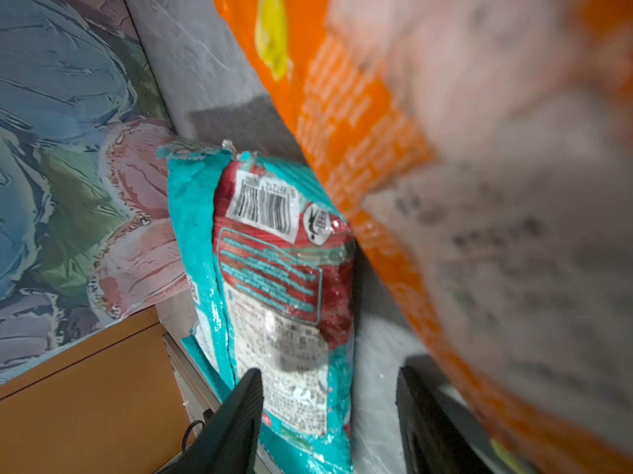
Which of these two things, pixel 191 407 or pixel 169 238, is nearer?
pixel 169 238

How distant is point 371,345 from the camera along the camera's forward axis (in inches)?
4.08

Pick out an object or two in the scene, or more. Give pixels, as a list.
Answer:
- orange packet [492,205]

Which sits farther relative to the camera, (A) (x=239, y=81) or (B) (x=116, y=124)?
(B) (x=116, y=124)

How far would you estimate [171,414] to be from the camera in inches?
23.87

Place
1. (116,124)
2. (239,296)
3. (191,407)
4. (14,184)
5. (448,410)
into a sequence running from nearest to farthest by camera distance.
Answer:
(448,410) → (239,296) → (14,184) → (116,124) → (191,407)

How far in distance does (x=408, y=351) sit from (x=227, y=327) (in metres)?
0.08

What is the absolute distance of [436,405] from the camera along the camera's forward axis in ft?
0.24

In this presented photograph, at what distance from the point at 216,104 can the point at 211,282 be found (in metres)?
0.08

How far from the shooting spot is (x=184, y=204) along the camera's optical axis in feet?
0.41

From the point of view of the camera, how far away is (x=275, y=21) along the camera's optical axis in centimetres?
4.3

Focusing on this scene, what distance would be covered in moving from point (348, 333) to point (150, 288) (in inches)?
5.29

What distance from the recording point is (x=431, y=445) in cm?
6.6

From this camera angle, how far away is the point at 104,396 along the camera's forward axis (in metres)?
0.52

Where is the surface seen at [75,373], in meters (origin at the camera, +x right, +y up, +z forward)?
(-0.411, -0.218, 0.481)

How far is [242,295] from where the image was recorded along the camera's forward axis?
0.11 m

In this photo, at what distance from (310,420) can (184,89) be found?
0.18 m

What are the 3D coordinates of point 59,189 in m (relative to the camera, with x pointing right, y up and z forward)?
(-0.136, 0.024, 0.148)
